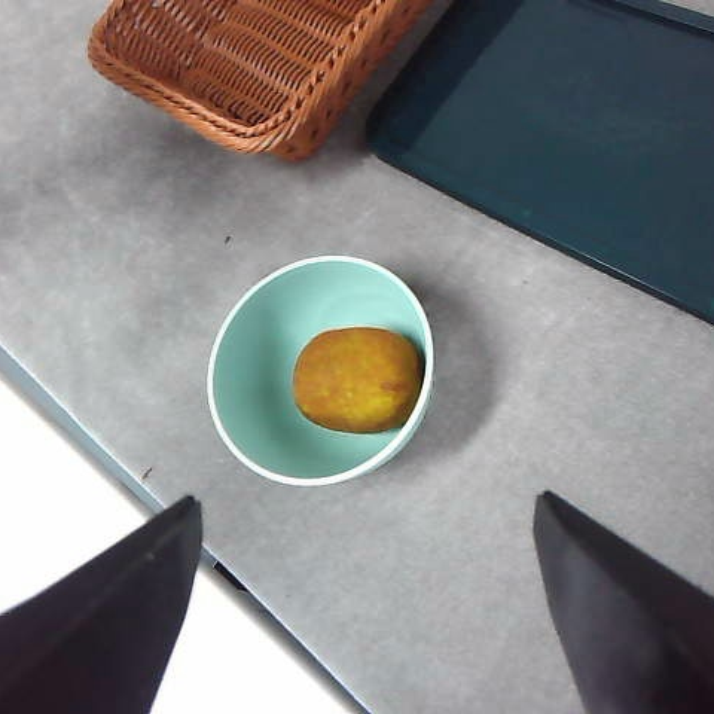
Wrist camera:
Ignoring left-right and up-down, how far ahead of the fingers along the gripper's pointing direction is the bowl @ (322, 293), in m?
0.259 m
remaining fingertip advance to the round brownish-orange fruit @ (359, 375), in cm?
20.4 cm
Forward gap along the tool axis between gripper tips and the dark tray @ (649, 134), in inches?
11.4 in
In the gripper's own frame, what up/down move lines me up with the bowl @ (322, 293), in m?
Down 0.032 m
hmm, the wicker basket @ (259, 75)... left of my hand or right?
Left
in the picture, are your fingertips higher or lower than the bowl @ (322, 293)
Lower
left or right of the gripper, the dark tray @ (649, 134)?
Right
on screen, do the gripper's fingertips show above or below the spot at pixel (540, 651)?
Above
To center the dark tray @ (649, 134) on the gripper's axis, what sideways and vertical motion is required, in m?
Right 0.157 m; up 0.051 m
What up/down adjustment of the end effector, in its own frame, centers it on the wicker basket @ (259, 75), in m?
Up 0.084 m
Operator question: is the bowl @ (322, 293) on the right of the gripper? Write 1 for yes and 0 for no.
0
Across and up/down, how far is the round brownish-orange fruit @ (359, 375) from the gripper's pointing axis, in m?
Left 0.004 m; down 0.058 m
